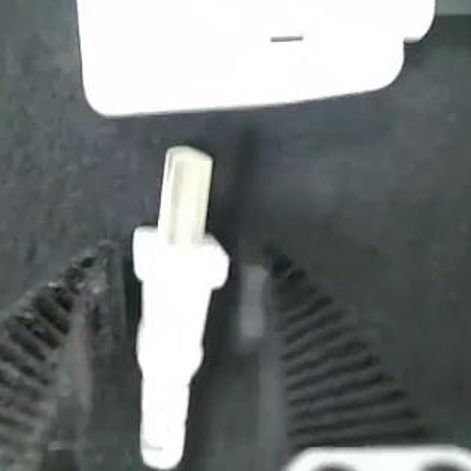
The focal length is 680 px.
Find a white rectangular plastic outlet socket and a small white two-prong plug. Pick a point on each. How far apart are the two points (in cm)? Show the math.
White rectangular plastic outlet socket: pixel (221, 6), depth: about 10.4 cm
Small white two-prong plug: pixel (173, 313), depth: about 11.1 cm
Gap in the image plane: about 4.9 cm
Depth gap = 11.1 - 10.4 = 0.7 cm
Straight-line distance = sqrt(gap in the image plane^2 + depth gap^2) = sqrt(4.9^2 + 0.7^2) = 4.9 cm
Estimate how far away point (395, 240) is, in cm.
12.8
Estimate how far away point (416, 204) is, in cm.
12.8
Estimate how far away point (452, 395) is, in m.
0.133
